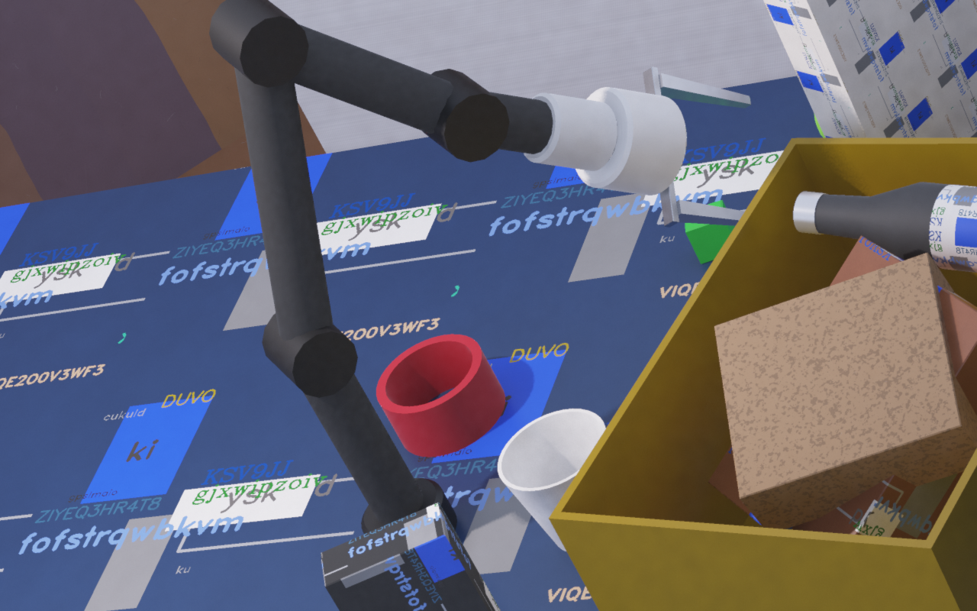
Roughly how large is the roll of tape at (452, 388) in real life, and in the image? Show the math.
True size ≈ 9.0 cm
Endpoints: (392, 423), (490, 367)
Size in pixels = √((490 − 392)² + (423 − 367)²) = 113 px
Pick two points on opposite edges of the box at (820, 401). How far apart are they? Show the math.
True size ≈ 16.1 cm
Endpoints: (730, 431), (951, 359)
Size in pixels = √((951 − 730)² + (431 − 359)²) = 232 px
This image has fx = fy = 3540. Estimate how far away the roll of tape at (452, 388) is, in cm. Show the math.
Distance = focal length × true size / size in pixels = 3540 × 9.0 / 113 = 281.9 cm
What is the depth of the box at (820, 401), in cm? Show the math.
Distance = focal length × true size / size in pixels = 3540 × 16.1 / 232 = 245.7 cm
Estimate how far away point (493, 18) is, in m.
4.001
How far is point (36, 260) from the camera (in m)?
3.313
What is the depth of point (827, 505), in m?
2.410
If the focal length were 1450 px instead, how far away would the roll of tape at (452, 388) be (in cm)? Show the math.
Distance = focal length × true size / size in pixels = 1450 × 9.0 / 113 = 115.5 cm
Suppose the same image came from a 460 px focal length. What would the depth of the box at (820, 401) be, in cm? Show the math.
Distance = focal length × true size / size in pixels = 460 × 16.1 / 232 = 31.9 cm
